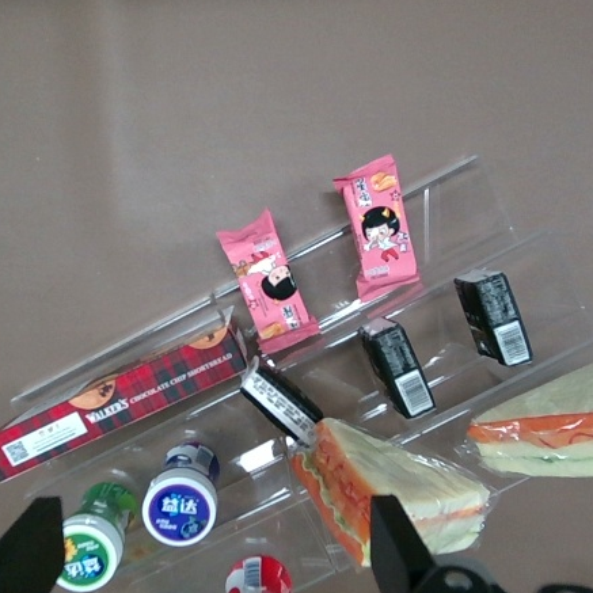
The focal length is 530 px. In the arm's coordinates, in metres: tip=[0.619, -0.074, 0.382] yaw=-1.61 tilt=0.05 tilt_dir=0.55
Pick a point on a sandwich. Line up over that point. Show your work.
Sandwich: pixel (588, 429)
Going straight down, the gripper lands at: (252, 356)
Error right in the image: about 0.219 m
Error up in the image: about -0.038 m
Image right, in the arm's axes = (cos(yaw), sin(yaw)) = (cos(-1.61), sin(-1.61)) = (-0.039, -0.999)
Image up, in the arm's axes = (-sin(yaw), cos(yaw)) = (0.999, -0.039)
Move = error right * image right + error up * image up = 0.219 * (-0.039, -0.999) + (-0.038) * (0.999, -0.039) = (-0.047, -0.217) m
Goal = tip + move = (0.619, -0.074) + (-0.047, -0.217) = (0.572, -0.291) m
Length of the move = sqrt((-0.047)^2 + (-0.217)^2) = 0.222 m
Lined up before moving (within 0.02 m)? 0.222 >= 0.02, so no
